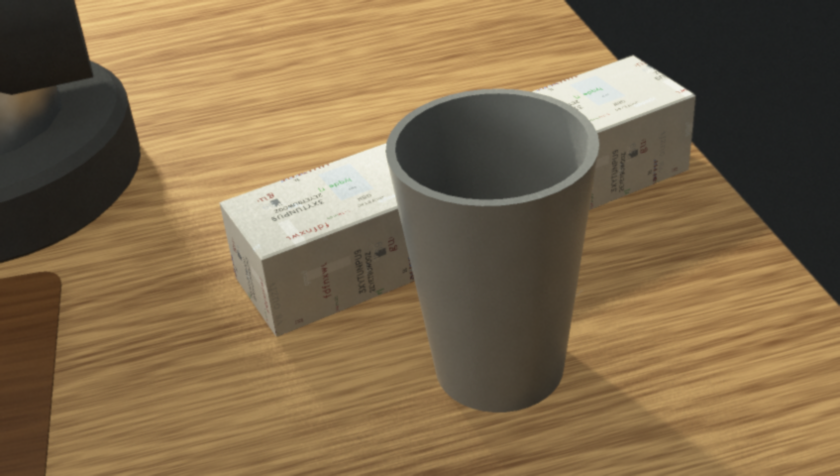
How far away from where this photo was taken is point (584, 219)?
35.1 cm

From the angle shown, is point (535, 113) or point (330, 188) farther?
point (330, 188)

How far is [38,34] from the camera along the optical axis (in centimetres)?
44.0

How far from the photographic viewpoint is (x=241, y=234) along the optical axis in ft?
1.373

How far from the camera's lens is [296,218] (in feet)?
1.380

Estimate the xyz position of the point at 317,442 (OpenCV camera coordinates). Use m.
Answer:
(-0.035, 0.069, 0.384)

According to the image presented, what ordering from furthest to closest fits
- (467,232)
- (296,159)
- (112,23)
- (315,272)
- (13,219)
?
(112,23) > (296,159) > (13,219) > (315,272) > (467,232)

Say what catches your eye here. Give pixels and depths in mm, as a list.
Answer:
- cup (495, 248): 336 mm

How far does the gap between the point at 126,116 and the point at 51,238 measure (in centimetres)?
6.6

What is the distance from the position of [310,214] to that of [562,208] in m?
0.121

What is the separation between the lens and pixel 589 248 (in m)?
0.457

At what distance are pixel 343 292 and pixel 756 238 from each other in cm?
16.6

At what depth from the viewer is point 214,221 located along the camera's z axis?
48.9cm

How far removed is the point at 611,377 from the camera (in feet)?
1.309

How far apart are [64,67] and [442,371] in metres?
0.201

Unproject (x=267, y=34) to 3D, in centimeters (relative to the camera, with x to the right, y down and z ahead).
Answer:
(-8.3, -11.1, 62.4)

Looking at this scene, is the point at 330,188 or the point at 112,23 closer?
the point at 330,188

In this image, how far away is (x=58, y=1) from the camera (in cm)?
43.4
